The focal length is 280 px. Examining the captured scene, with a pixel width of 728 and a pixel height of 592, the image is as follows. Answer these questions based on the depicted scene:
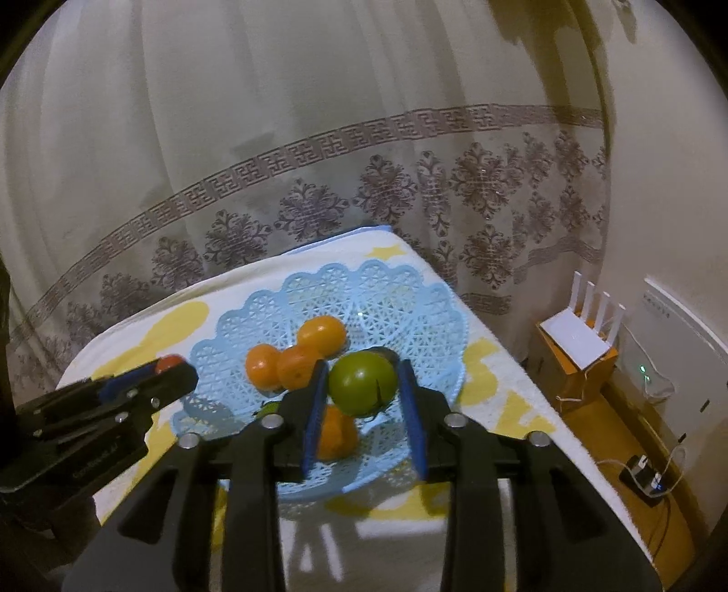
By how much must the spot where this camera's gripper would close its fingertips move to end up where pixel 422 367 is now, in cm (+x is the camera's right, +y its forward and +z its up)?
(4.2, 6.0, -1.2)

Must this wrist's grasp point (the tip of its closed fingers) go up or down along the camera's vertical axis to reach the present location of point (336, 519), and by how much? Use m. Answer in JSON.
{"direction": "down", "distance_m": 0.091}

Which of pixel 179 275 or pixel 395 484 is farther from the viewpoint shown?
pixel 179 275

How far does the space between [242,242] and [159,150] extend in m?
0.26

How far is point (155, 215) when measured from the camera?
1.414 feet

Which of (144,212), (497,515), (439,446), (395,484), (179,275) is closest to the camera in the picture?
(497,515)

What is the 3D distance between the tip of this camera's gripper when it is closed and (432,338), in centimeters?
8.1

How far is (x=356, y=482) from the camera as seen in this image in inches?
3.95

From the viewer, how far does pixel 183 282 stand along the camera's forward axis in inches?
20.68

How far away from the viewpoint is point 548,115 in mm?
478

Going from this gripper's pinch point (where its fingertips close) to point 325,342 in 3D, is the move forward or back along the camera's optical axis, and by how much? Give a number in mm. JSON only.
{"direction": "forward", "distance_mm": 99}

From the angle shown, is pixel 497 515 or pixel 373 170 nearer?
pixel 497 515

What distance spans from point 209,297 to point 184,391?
0.34 meters

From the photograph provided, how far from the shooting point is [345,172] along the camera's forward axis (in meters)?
0.48

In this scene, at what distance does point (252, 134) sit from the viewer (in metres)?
0.41

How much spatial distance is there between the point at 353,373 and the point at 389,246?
0.996 feet

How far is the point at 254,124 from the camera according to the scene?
40.0 cm

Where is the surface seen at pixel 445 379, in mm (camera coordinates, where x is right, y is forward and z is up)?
(47, 147, -45)

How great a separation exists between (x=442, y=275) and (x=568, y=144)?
0.55 meters

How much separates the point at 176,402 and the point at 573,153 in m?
0.96

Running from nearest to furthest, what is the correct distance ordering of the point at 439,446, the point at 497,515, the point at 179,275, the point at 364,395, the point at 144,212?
the point at 497,515
the point at 439,446
the point at 364,395
the point at 144,212
the point at 179,275

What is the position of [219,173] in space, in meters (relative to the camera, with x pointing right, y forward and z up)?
(-0.258, 0.426, 0.227)

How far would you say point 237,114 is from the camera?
1.252ft

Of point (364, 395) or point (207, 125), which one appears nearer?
point (364, 395)

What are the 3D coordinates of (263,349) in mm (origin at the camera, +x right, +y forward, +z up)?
(-81, 221, -43)

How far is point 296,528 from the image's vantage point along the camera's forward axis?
12.1cm

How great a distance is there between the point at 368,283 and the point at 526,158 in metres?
0.57
